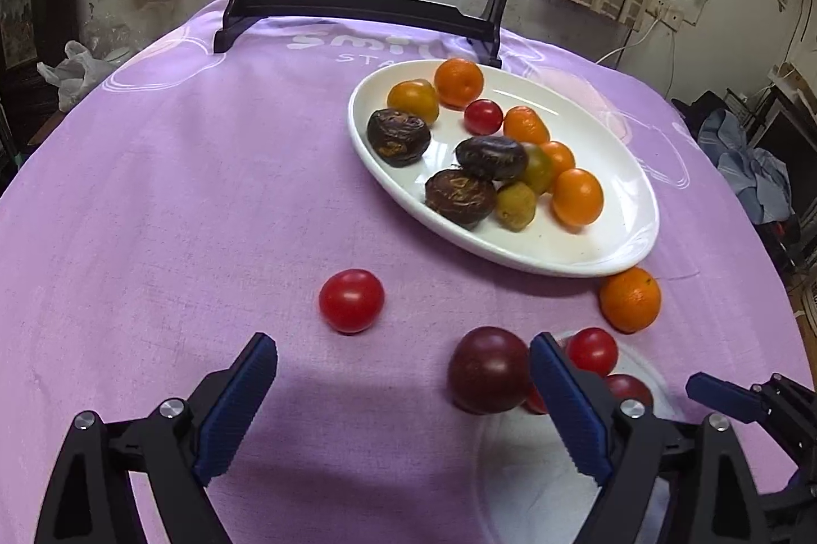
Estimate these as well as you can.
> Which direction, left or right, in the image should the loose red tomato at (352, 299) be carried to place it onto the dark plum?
right
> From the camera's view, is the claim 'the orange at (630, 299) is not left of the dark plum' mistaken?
no
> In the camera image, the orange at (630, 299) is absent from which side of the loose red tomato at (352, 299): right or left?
left
